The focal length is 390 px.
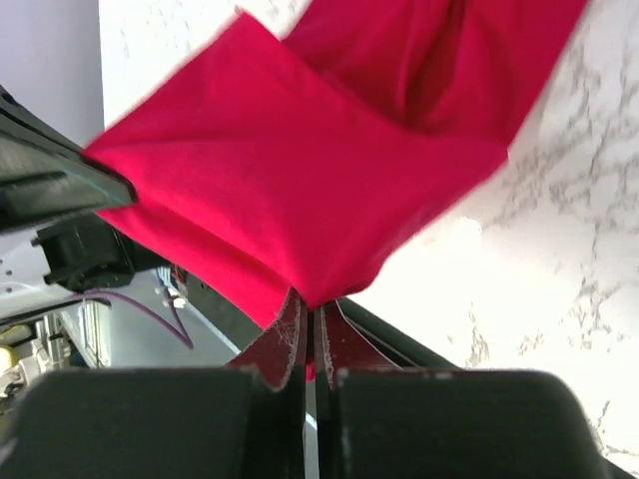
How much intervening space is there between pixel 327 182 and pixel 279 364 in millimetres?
111

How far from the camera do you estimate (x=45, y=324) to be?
1.177 meters

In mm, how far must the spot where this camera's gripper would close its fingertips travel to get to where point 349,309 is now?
203

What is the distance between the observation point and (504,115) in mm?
219

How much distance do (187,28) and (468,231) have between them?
1.238ft

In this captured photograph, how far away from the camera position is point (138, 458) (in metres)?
0.029

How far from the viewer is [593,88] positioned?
198 mm

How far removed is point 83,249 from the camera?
42.9 cm

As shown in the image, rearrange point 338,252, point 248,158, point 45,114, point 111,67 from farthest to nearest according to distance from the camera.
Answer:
1. point 45,114
2. point 111,67
3. point 248,158
4. point 338,252

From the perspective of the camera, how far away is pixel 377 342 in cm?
32.9

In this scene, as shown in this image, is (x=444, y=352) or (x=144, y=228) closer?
(x=144, y=228)

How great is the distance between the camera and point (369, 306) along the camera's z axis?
328 mm

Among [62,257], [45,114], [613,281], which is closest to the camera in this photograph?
[613,281]

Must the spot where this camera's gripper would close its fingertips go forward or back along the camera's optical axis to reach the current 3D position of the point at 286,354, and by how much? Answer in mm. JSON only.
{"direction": "back", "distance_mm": 66}

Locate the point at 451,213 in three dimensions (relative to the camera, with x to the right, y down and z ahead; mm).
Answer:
(90, -18, 263)

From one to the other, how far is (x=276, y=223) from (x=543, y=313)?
0.179m

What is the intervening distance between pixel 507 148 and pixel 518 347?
0.416 feet

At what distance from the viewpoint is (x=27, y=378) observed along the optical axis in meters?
1.221

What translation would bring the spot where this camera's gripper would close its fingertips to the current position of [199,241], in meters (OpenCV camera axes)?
(-0.057, -0.020, 0.045)

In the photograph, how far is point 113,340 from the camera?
824mm

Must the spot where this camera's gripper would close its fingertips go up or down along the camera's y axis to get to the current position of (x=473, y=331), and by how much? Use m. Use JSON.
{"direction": "down", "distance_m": 0.042}

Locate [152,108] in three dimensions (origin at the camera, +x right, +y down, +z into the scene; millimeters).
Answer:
(-91, -73, 215)

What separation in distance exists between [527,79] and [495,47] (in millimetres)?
25

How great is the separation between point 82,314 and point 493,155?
1028 mm

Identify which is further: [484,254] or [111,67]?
[111,67]

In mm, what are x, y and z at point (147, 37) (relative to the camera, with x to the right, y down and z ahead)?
(-217, -259, 493)

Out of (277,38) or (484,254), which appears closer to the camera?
(277,38)
